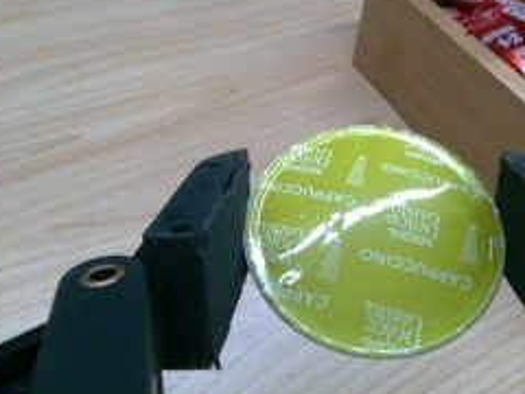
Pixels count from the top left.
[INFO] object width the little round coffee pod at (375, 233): 4.6 cm
